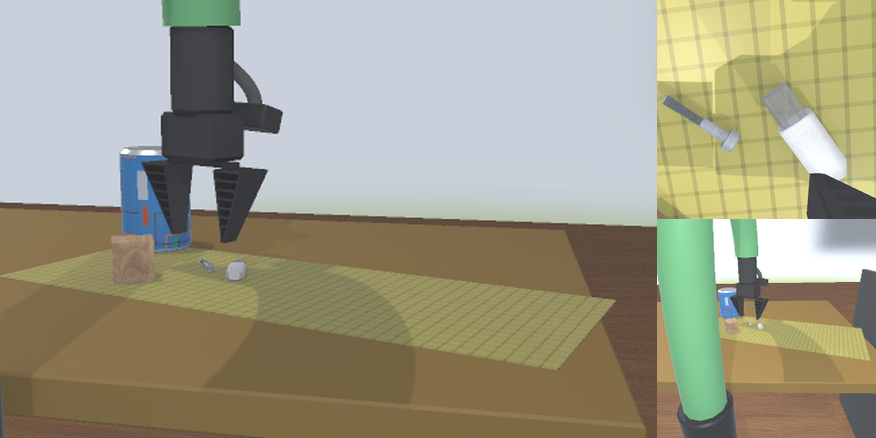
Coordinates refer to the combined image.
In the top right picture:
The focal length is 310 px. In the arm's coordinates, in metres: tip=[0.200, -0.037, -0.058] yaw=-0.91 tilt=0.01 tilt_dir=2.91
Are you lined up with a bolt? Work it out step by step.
Bolt: pixel (705, 125)
Going straight down, the gripper lands at: (730, 151)
Gap right in the image ~ -0.010 m
Gap up in the image ~ 0.015 m
Image right, in the arm's axes = (cos(yaw), sin(yaw)) = (cos(-0.91), sin(-0.91)) = (0.614, -0.790)
Image up, in the arm's axes = (-sin(yaw), cos(yaw)) = (0.790, 0.614)
Move = gap right * image right + gap up * image up = -0.010 * (0.614, -0.790) + 0.015 * (0.790, 0.614) = (0.006, 0.017) m
New position = tip + move = (0.200, -0.037) + (0.006, 0.017) = (0.206, -0.020) m
Distance to move = sqrt(0.006**2 + 0.017**2) = 0.018 m
Lined up (within 0.02 m)? 0.018 < 0.02, so yes
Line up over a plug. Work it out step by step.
Plug: pixel (805, 133)
Going straight down, the gripper lands at: (730, 151)
Gap right in the image ~ 0.032 m
Gap up in the image ~ 0.014 m
Image right, in the arm's axes = (cos(yaw), sin(yaw)) = (cos(-0.91), sin(-0.91)) = (0.614, -0.790)
Image up, in the arm's axes = (-sin(yaw), cos(yaw)) = (0.790, 0.614)
Move = gap right * image right + gap up * image up = 0.032 * (0.614, -0.790) + 0.014 * (0.790, 0.614) = (0.031, -0.017) m
New position = tip + move = (0.200, -0.037) + (0.031, -0.017) = (0.231, -0.054) m
Distance to move = sqrt(0.031**2 + (-0.017)**2) = 0.035 m
Lined up already (within 0.02 m)? 0.035 >= 0.02, so no
